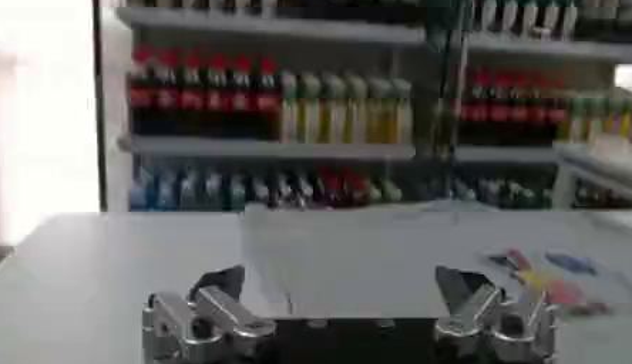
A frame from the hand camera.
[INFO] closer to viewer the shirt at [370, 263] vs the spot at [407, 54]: the shirt at [370, 263]
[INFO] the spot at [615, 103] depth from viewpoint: 1.60m
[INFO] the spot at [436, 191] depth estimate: 1.43m
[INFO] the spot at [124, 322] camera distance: 0.40m
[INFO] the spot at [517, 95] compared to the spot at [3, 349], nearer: the spot at [3, 349]
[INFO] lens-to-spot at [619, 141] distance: 1.31m
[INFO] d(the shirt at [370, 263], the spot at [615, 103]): 1.49m
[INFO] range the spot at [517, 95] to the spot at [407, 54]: 0.43m
